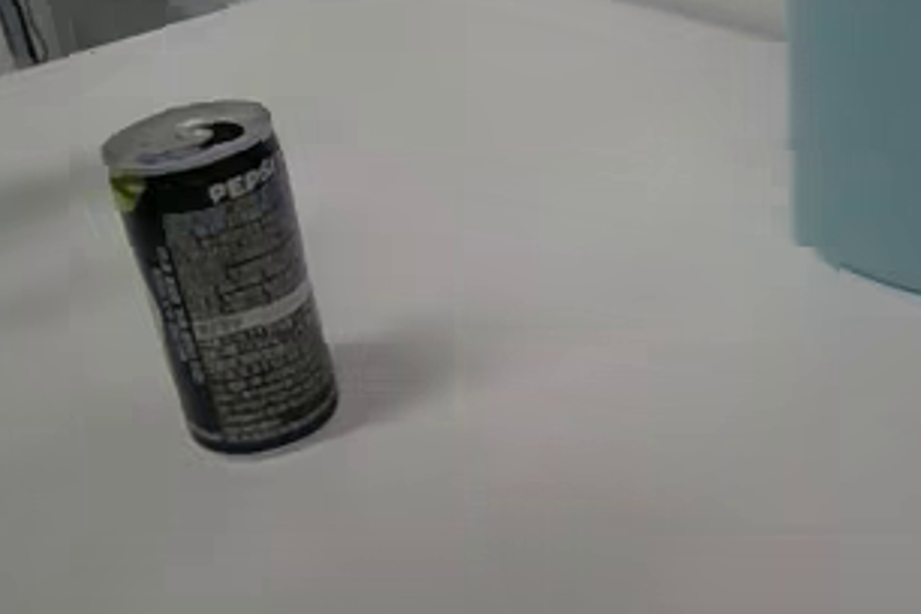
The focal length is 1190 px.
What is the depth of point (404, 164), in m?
0.587
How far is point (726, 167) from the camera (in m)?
0.516
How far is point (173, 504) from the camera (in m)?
0.371
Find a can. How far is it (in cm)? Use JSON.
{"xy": [209, 212], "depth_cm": 34.2}
